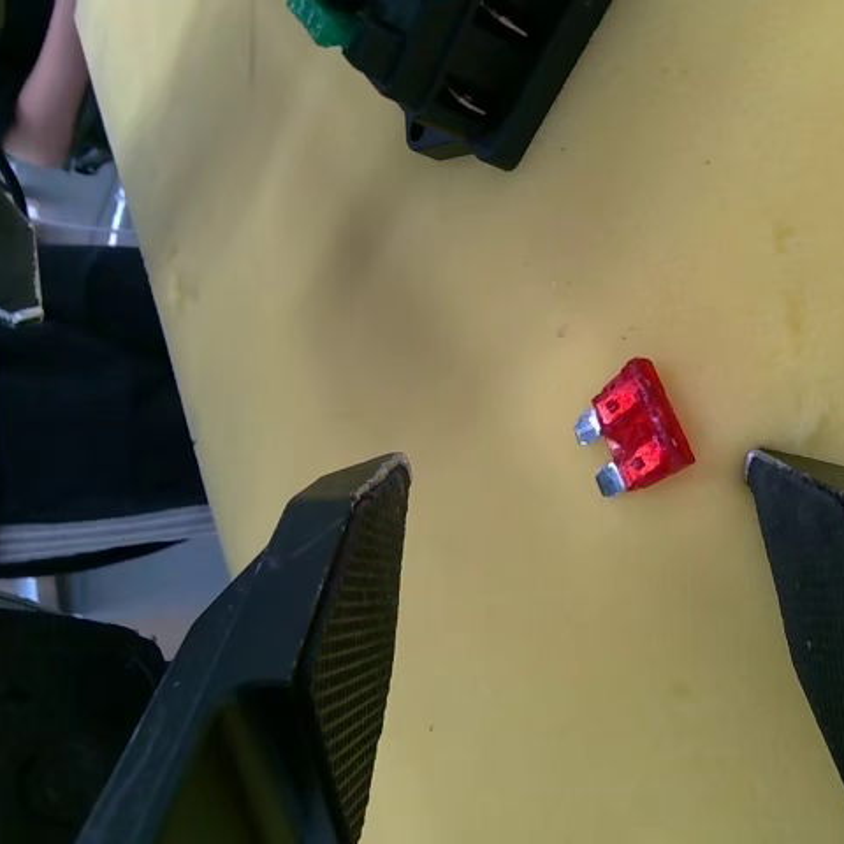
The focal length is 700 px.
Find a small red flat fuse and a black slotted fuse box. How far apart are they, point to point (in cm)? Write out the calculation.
Small red flat fuse: at (637, 428), depth ≈ 11.0 cm
Black slotted fuse box: at (468, 60), depth ≈ 12.4 cm
Offset in the image plane ≈ 7.1 cm
Depth offset = 12.4 - 11.0 = 1.4 cm
Total distance = √(offset in the image plane² + depth offset²) = √(7.1² + 1.4²) = 7.2 cm
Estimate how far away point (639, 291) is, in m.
0.114
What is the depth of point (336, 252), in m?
0.182
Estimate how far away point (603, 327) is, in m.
0.119
